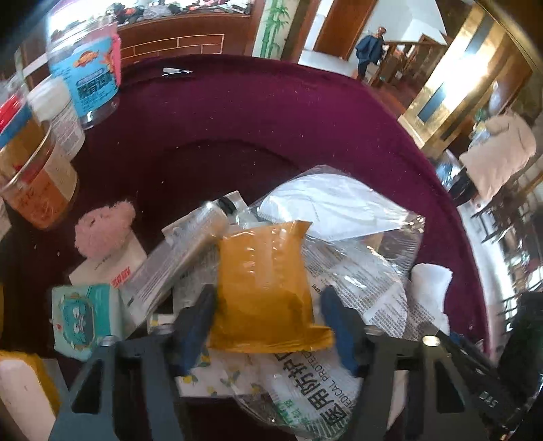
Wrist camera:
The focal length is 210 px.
I want to know how far pixel (309, 167) is from the camera. (in millimeters) -> The depth is 227 mm.
Estimate how far from the lens pixel (381, 89) is. (in millimeters) -> About 2089 mm from the camera.
i need the depth for pixel (418, 266)
(in millimeters) -> Approximately 183 mm.
Of pixel (321, 150) and pixel (245, 154), which has the smaller depth? -> That would be pixel (245, 154).
Distance from pixel (245, 154) to pixel (194, 144) in millimeters? -> About 58 mm, straight-line.
Say whether pixel (135, 291) is located less than 200 mm from the camera that shot this. (yes/no) -> yes
Compute the depth of pixel (194, 144) in camera coordinates. (in millimeters) -> The camera is 205 mm from pixel (194, 144).
